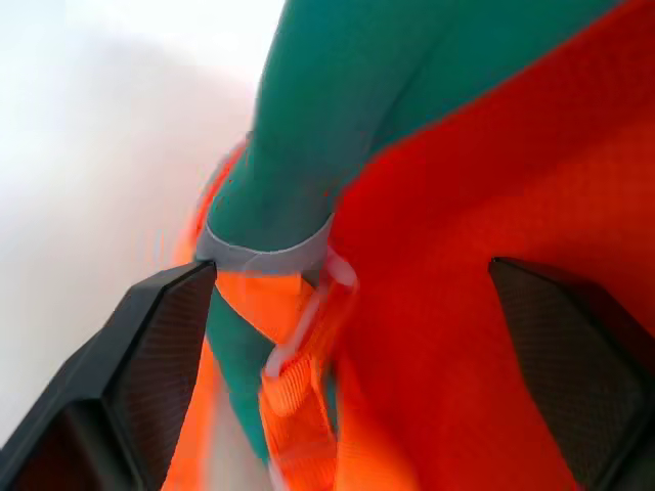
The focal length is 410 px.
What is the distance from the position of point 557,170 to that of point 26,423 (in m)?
0.105

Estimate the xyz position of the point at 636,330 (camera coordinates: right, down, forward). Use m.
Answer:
(0.051, 0.014, 0.065)

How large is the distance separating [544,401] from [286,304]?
6.3 cm

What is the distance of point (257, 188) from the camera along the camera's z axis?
87mm

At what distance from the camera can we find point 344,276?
11.1cm

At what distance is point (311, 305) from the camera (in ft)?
0.355

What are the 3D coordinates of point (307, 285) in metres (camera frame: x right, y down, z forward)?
(-0.004, 0.011, 0.108)

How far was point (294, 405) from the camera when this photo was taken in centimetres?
10.8

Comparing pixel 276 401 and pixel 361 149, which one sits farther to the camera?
pixel 276 401

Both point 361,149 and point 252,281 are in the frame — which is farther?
point 252,281

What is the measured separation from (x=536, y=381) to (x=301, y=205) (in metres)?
0.061

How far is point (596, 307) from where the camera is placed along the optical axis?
0.227ft

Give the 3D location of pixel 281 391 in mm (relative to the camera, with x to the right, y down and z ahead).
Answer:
(-11, 39, 108)

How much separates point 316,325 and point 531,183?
2.46 inches

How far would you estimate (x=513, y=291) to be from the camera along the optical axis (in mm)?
85

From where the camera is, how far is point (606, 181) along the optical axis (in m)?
0.079

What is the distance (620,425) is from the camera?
60mm

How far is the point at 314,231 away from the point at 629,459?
7.0 centimetres

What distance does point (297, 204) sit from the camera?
8.7 centimetres

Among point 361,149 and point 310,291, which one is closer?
point 361,149
